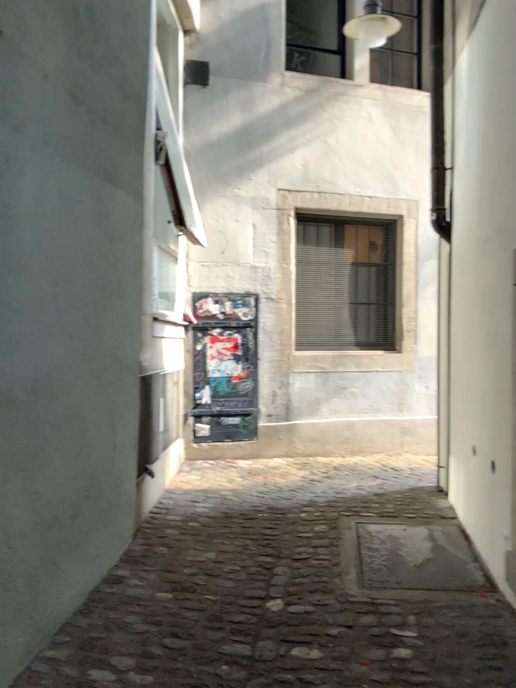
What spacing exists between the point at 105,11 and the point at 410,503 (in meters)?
3.38

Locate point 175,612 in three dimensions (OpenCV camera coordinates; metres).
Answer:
(-0.36, 1.18, 2.72)

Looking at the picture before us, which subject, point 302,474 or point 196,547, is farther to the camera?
point 302,474

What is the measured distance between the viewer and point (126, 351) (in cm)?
335

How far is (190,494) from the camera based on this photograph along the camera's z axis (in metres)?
4.29

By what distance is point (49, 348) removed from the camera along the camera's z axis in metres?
2.45

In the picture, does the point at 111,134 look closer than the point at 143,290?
Yes

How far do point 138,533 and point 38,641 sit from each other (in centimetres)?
124

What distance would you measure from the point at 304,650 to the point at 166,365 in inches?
99.2

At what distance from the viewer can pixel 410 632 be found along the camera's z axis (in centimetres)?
255

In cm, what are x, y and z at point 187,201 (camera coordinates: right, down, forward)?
(-51, -104, 452)

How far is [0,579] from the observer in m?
2.11

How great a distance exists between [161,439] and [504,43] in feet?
10.1

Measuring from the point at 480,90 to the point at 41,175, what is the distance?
2.36 metres

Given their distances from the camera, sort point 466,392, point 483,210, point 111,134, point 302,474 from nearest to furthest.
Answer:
1. point 111,134
2. point 483,210
3. point 466,392
4. point 302,474

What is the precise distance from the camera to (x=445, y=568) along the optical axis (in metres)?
3.12

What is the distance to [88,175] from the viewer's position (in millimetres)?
2788

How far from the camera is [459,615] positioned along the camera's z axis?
2.68 meters

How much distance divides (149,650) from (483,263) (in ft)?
7.92

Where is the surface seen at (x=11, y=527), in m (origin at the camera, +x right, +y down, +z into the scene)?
(-0.87, 0.65, 2.18)

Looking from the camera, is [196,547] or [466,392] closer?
[196,547]

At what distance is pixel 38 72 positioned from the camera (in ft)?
7.56

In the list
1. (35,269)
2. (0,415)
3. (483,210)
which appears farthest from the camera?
(483,210)
